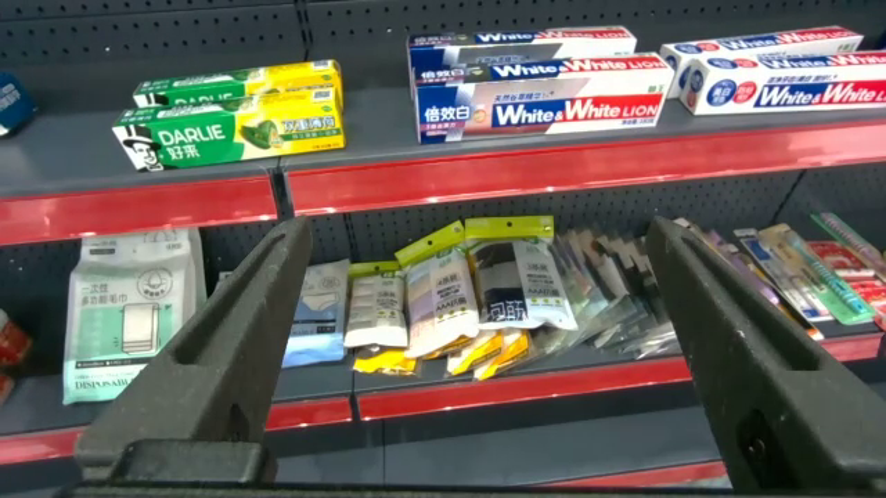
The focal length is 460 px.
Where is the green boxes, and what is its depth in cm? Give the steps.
Position in the image: (237, 132)
Opposite edges: (119, 143), (340, 117)
Size in the image = √((340 - 119)² + (143 - 117)²) = 223 px
Real size ≈ 18.6 cm
Depth = focal length · real size / size in the image = 460 · 18.6 / 223 = 38.4 cm
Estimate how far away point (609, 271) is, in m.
0.76
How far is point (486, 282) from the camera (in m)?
0.70
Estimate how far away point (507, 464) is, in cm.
94.0
